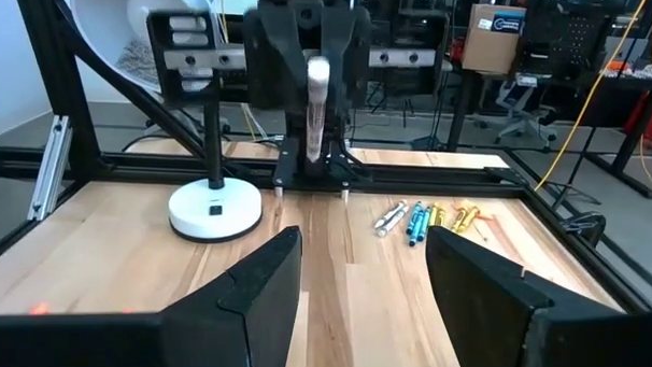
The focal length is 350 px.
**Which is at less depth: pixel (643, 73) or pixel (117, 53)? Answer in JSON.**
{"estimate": "pixel (117, 53)"}

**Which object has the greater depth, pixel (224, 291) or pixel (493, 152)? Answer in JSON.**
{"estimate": "pixel (493, 152)"}

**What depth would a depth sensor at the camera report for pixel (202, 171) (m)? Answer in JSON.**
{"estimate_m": 0.579}

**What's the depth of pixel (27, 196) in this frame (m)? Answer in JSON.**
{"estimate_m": 0.519}

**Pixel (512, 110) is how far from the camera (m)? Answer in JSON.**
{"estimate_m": 3.132}

